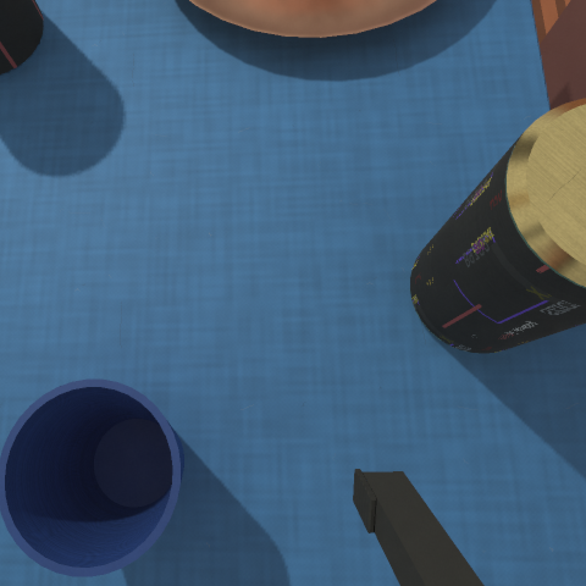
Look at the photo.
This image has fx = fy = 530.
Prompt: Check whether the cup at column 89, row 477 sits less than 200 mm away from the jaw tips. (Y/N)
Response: Y

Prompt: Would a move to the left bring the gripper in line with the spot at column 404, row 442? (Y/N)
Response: N

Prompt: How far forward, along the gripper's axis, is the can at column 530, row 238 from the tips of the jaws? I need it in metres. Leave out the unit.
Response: 0.023

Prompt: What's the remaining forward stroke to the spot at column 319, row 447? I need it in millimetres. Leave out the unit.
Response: 110

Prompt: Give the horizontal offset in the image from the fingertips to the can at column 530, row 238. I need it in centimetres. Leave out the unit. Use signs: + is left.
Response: -10.9

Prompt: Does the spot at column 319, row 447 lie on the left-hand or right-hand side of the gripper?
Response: right

